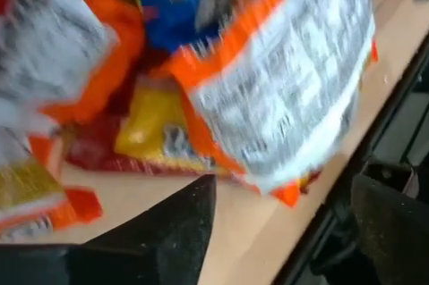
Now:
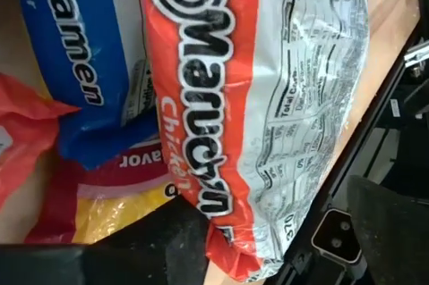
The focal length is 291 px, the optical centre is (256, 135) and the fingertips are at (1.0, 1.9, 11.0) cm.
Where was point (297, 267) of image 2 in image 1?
[339, 213]
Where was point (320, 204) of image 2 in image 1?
[360, 155]
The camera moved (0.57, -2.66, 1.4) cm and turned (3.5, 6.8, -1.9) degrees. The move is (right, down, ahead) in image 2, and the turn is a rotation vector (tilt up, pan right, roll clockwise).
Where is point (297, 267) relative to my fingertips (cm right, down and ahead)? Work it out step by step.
Match in image 1: (339, 213)
Lens distortion: small
Without the rotation = (339, 213) rotated by (-3.5, -6.8, 1.9) degrees = (301, 232)
Disparity in y = 232 − 267 = -35 px
Pixels from centre = 232 − 135 = 97 px
Depth = (focal length × move down − pixels from centre × move ahead) ÷ disparity = (291 × (-2.66) − 97 × 1.4) ÷ (-35) = (-774.06 − 135.8) ÷ (-35) = -909.86 ÷ (-35) = 26.0 cm
Right of the camera ≈ 3.8 cm
Down from the camera ≈ 11.9 cm
From the fingertips = (right, down, depth) − fingertips = (3.8, 11.9, 26.0) − (1.0, 1.9, 11.0) = (2.8, 10.0, 15.0) cm
Between the fingers? no
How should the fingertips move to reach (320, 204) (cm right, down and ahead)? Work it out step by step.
Match in image 1: (360, 155)
Lens distortion: small
Without the rotation = (360, 155) rotated by (-3.5, -6.8, 1.9) degrees = (322, 175)
Disparity in y = 175 − 204 = -29 px
Pixels from centre = 175 − 135 = 40 px
Depth = (focal length × move down − pixels from centre × move ahead) ÷ disparity = (291 × (-2.66) − 40 × 1.4) ÷ (-29) = (-774.06 − 56) ÷ (-29) = -830.06 ÷ (-29) = 28.6 cm
Right of the camera = (x − centre x) × depth ÷ focal length = (320 − 256) × 28.6 ÷ 291 = 6.3 cm
Down from the camera = (y − centre y) × depth ÷ focal length = (204 − 135) × 28.6 ÷ 291 = 6.8 cm
From the fingertips = (right, down, depth) − fingertips = (6.3, 6.8, 28.6) − (1.0, 1.9, 11.0) = (5.3, 4.9, 17.6) cm
Between the fingers? no
